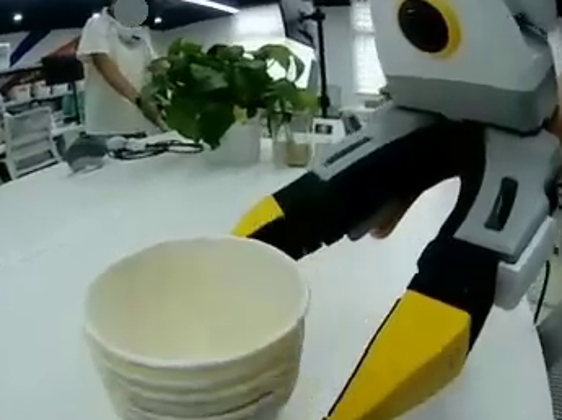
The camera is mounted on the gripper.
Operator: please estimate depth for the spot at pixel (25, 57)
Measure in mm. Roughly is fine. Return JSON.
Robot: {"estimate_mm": 4275}
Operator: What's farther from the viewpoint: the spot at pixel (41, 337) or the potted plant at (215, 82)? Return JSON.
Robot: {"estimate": "potted plant at (215, 82)"}
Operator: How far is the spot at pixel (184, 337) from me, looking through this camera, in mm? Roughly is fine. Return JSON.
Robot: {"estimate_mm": 120}
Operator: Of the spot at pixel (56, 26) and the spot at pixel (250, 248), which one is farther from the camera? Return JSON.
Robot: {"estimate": "spot at pixel (56, 26)"}
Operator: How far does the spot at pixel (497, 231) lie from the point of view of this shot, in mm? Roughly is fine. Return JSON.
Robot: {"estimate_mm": 93}
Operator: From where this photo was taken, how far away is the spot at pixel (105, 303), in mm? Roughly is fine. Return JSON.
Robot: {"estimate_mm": 98}
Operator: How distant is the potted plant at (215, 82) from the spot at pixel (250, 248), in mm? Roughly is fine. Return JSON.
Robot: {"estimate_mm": 602}
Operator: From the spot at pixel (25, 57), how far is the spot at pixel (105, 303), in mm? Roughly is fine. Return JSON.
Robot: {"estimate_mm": 6487}
